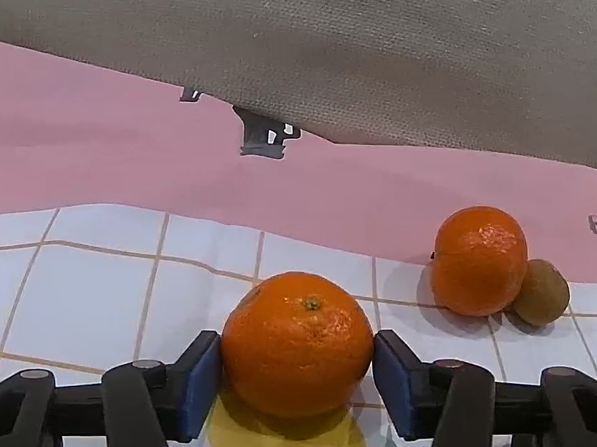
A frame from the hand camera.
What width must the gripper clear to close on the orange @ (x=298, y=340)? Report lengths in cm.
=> Approximately 4.0 cm.
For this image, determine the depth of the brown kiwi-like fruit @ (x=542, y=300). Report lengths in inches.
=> I'd estimate 7.8 in.
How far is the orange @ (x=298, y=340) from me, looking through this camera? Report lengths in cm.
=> The orange @ (x=298, y=340) sits about 12.9 cm away.
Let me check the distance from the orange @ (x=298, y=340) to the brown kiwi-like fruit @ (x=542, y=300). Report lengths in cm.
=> approx 12.3 cm
